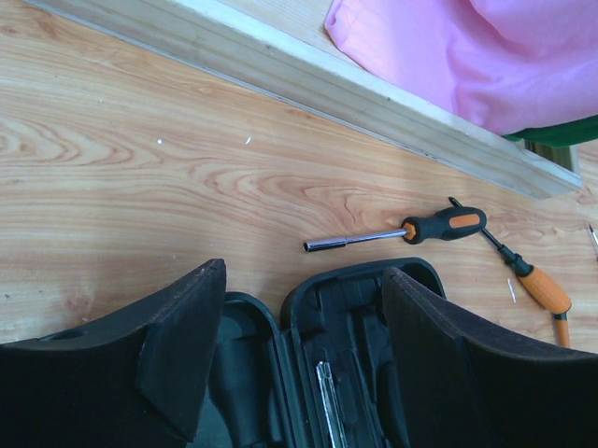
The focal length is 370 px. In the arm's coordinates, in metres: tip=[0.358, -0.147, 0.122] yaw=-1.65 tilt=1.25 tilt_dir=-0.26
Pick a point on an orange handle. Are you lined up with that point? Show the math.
Orange handle: at (548, 294)
Going straight down, the gripper lands at: (241, 295)
Error right in the picture ≈ 0.346 m
Error up in the picture ≈ 0.031 m
Picture right, in the arm's axes = (cos(yaw), sin(yaw)) = (cos(-1.65), sin(-1.65)) = (-0.079, -0.997)
Picture up, in the arm's axes = (-sin(yaw), cos(yaw)) = (0.997, -0.079)
Move = error right · picture right + error up · picture up = 0.346 · (-0.079, -0.997) + 0.031 · (0.997, -0.079) = (0.004, -0.347) m
New position = tip + move = (0.358, -0.147) + (0.004, -0.347) = (0.362, -0.494) m
Length of the move = √(0.004² + (-0.347)²) = 0.347 m
Lined up (within 0.02 m)? 0.347 ≥ 0.02, so no
